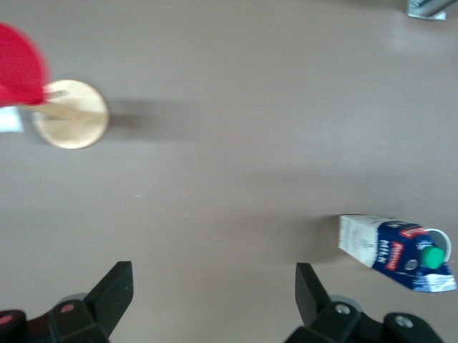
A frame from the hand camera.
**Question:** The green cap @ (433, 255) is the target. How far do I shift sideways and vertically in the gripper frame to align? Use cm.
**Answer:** 30.0 centimeters to the right / 7.4 centimeters down

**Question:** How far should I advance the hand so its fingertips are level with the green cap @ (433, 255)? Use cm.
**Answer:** 22.5 centimeters

